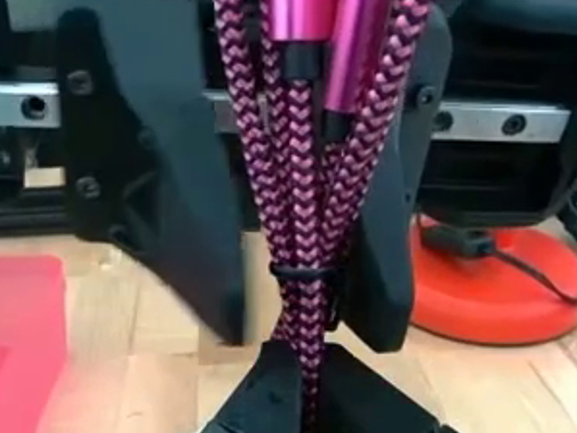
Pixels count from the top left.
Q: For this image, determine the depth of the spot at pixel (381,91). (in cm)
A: Approx. 9.1 centimeters
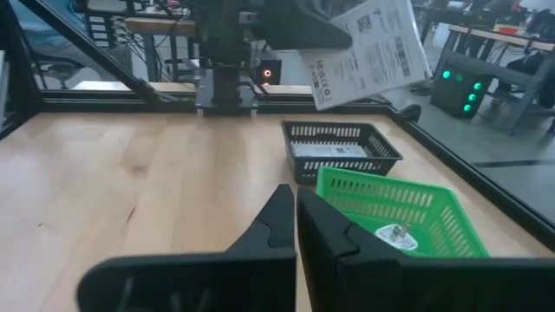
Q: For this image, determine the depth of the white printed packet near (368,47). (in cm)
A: Approx. 28.0 centimeters
